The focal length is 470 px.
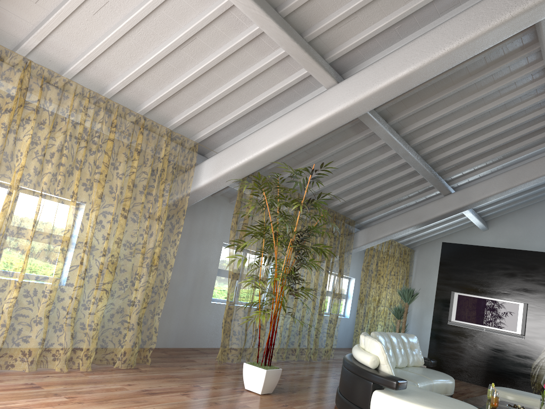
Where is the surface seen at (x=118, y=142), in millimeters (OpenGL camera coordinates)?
(-3192, 1289, -9812)

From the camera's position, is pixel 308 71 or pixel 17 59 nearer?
pixel 308 71

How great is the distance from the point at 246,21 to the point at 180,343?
451 cm

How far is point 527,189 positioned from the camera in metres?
9.71

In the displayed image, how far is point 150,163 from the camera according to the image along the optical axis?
33.2 ft

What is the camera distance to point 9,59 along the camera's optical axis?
10.2 m

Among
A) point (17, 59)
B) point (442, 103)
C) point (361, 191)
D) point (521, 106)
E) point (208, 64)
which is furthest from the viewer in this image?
point (17, 59)

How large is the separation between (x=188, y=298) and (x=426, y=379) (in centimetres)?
334

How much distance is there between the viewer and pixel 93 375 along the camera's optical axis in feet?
14.3

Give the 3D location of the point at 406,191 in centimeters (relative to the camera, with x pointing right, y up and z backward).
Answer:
(241, 23, -850)

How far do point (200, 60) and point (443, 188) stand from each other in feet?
16.8

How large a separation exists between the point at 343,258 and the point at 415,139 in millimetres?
9220

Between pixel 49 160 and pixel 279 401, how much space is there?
7708 mm

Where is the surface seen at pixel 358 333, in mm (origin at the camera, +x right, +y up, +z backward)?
(3406, -5062, -18586)

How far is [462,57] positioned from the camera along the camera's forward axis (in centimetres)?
436

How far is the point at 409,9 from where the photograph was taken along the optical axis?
4383 mm

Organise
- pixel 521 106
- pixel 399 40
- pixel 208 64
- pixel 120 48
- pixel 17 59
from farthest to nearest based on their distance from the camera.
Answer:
pixel 17 59
pixel 521 106
pixel 399 40
pixel 208 64
pixel 120 48

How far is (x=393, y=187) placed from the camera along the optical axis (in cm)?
820

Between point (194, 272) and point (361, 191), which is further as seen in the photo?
point (361, 191)

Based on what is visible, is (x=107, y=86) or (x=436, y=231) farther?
(x=436, y=231)

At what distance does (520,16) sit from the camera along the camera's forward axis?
4.00m

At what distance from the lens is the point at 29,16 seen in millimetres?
3737

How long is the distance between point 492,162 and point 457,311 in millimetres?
3022
